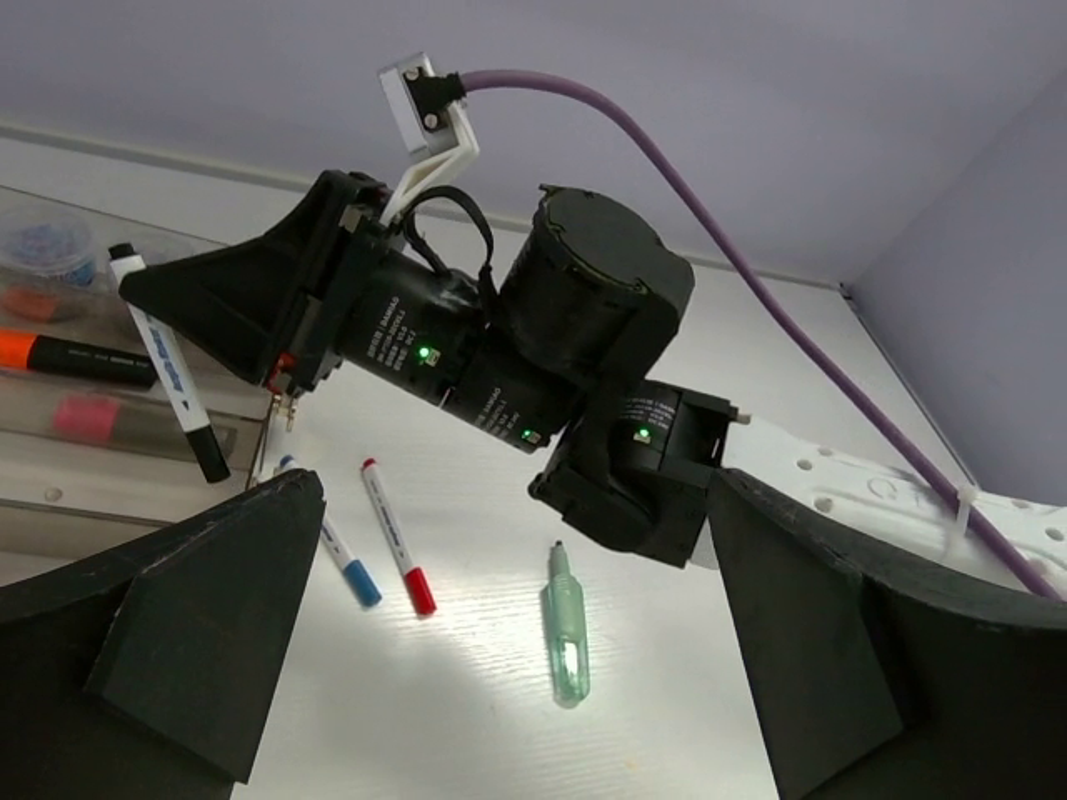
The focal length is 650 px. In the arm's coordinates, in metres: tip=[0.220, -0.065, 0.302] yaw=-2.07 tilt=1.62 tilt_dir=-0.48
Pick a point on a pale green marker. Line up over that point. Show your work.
Pale green marker: at (564, 604)
Where the gripper would land: (329, 776)
Error right in the picture ≈ 0.143 m
Error up in the picture ≈ 0.124 m
Picture right, in the arm's axes = (cos(yaw), sin(yaw)) = (cos(-2.07), sin(-2.07)) = (-0.479, -0.878)
Picture up, in the arm's axes = (-sin(yaw), cos(yaw)) = (0.878, -0.479)
Move = error right × picture right + error up × picture up = 0.143 × (-0.479, -0.878) + 0.124 × (0.878, -0.479) = (0.040, -0.185) m
Goal = tip + move = (0.220, -0.065) + (0.040, -0.185) = (0.260, -0.250) m
Distance to move = √(0.040² + (-0.185)²) = 0.189 m
Already lined up (within 0.02 m)? 0.189 ≥ 0.02, so no
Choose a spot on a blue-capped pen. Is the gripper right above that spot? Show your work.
Blue-capped pen: at (350, 565)
Where the gripper would land: (329, 776)
Error right in the picture ≈ -0.012 m (measured parallel to the ground, though from here the point appears right of the landing spot)
Error up in the picture ≈ 0.122 m
Picture right, in the arm's axes = (cos(yaw), sin(yaw)) = (cos(-2.07), sin(-2.07)) = (-0.479, -0.878)
Picture up, in the arm's axes = (-sin(yaw), cos(yaw)) = (0.878, -0.479)
Move = error right × picture right + error up × picture up = -0.012 × (-0.479, -0.878) + 0.122 × (0.878, -0.479) = (0.113, -0.048) m
Goal = tip + move = (0.220, -0.065) + (0.113, -0.048) = (0.333, -0.113) m
Distance to move = √(0.113² + (-0.048)²) = 0.123 m
Lined up (within 0.02 m)? 0.123 ≥ 0.02, so no
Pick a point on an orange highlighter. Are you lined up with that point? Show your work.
Orange highlighter: at (27, 350)
Where the gripper would land: (329, 776)
Error right in the picture ≈ -0.242 m
Error up in the picture ≈ 0.223 m
Picture right, in the arm's axes = (cos(yaw), sin(yaw)) = (cos(-2.07), sin(-2.07)) = (-0.479, -0.878)
Picture up, in the arm's axes = (-sin(yaw), cos(yaw)) = (0.878, -0.479)
Move = error right × picture right + error up × picture up = -0.242 × (-0.479, -0.878) + 0.223 × (0.878, -0.479) = (0.312, 0.106) m
Goal = tip + move = (0.220, -0.065) + (0.312, 0.106) = (0.532, 0.041) m
Distance to move = √(0.312² + 0.106²) = 0.330 m
Lined up (within 0.02 m)? 0.330 ≥ 0.02, so no
